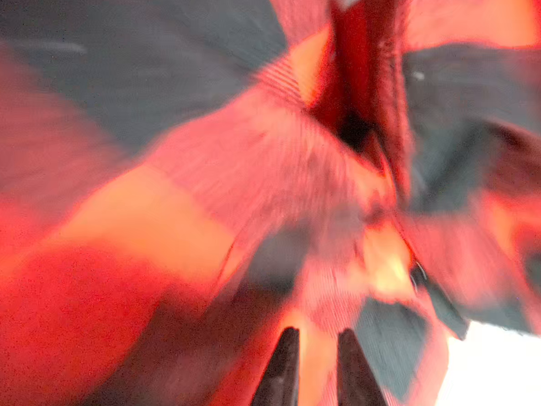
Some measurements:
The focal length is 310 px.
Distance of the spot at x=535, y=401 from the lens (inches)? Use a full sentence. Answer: The distance from the camera to the spot at x=535, y=401 is 9.1 in.
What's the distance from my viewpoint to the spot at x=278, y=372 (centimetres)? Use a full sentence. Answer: The range from the camera to the spot at x=278, y=372 is 7.9 cm.
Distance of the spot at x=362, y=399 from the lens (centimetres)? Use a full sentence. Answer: In camera coordinates, the spot at x=362, y=399 has a depth of 6.8 cm.
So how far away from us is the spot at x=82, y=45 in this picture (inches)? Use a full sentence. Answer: From the viewpoint of this photo, the spot at x=82, y=45 is 2.3 in away.
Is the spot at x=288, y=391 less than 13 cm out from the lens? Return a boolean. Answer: True
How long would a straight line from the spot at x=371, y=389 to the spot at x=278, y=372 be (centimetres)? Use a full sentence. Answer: In the real scene, the spot at x=371, y=389 and the spot at x=278, y=372 are separated by 2.2 cm, point to point.
